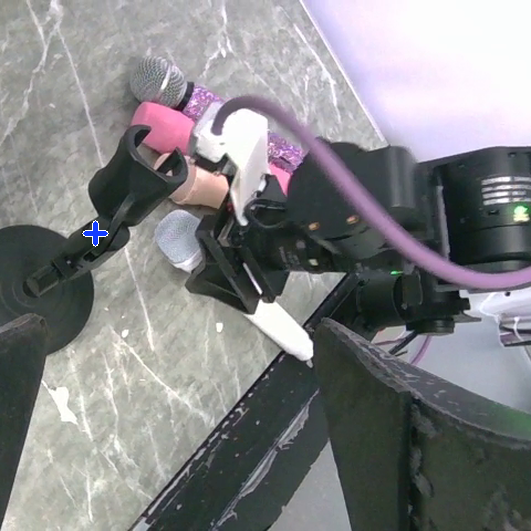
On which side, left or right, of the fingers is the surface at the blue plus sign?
Left
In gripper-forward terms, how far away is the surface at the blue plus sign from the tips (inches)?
3.7 in
